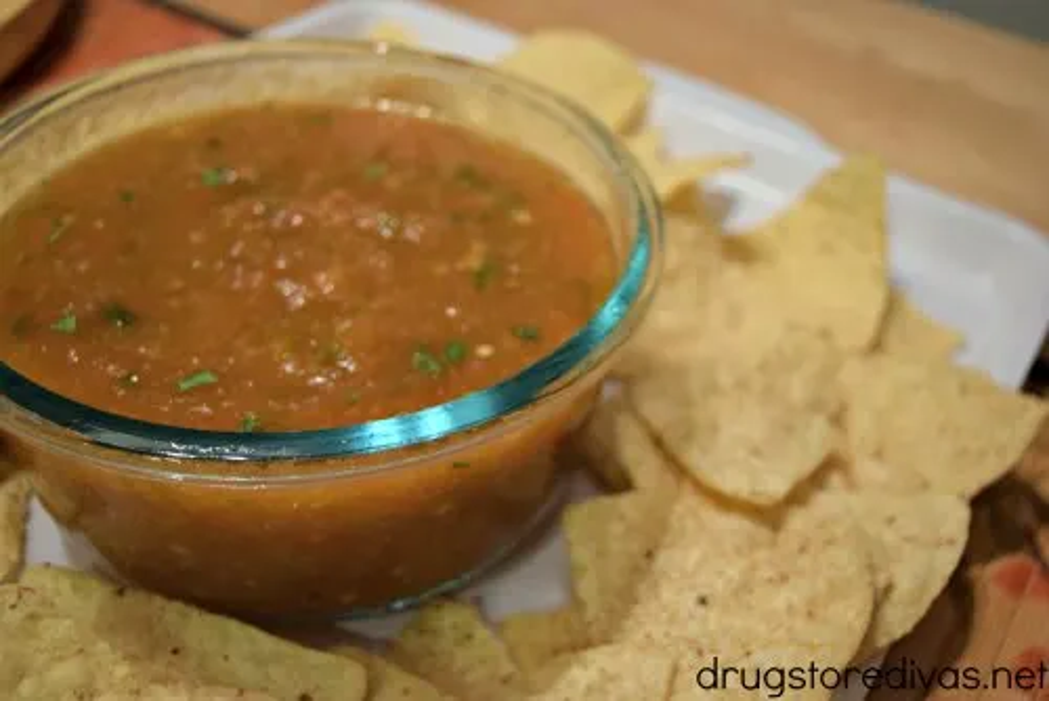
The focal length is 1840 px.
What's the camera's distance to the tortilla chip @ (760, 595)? ~379 mm
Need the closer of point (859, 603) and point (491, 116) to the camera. point (859, 603)
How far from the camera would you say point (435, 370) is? ~365 mm
